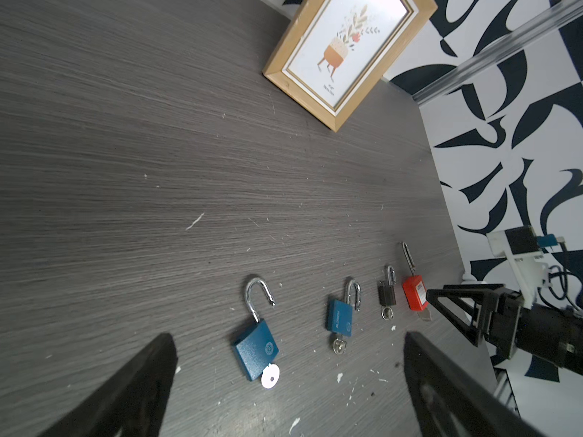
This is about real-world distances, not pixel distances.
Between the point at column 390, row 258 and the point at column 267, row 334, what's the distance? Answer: 277 mm
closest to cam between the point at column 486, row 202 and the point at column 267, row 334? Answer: the point at column 267, row 334
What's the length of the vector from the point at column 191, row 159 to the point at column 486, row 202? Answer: 745 mm
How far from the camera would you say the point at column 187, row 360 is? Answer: 205 mm
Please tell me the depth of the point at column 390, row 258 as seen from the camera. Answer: 434 mm
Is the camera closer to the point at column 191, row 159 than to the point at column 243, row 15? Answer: yes
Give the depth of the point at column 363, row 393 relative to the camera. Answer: 322 mm
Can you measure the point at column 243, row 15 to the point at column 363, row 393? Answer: 505 mm
